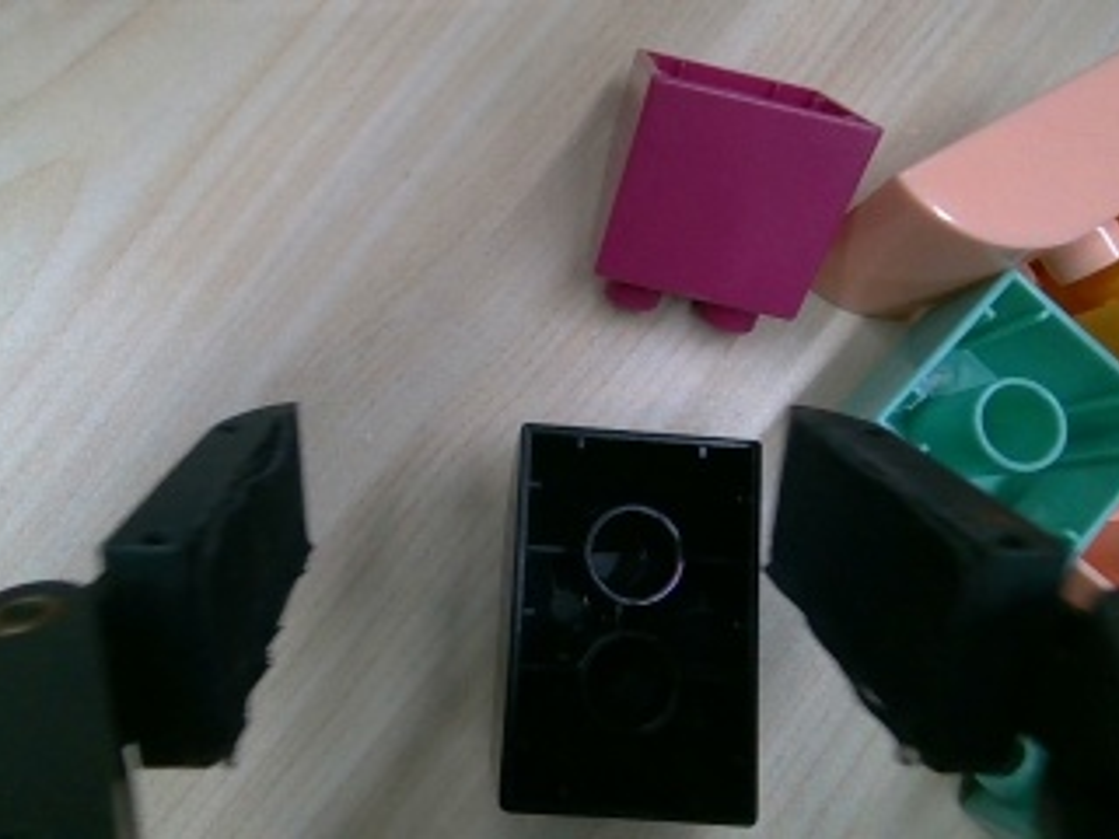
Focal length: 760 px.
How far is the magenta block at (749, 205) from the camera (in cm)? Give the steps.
Actual size ≈ 3.1 cm
Endpoints: (621, 175), (835, 225)
Size in pixels = √((835 - 621)² + (225 - 175)²) = 220 px
Depth = focal length · actual size / size in pixels = 760 · 3.1 / 220 = 10.7 cm
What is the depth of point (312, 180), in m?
0.130
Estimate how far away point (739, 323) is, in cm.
12.2
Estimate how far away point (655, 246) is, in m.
0.111
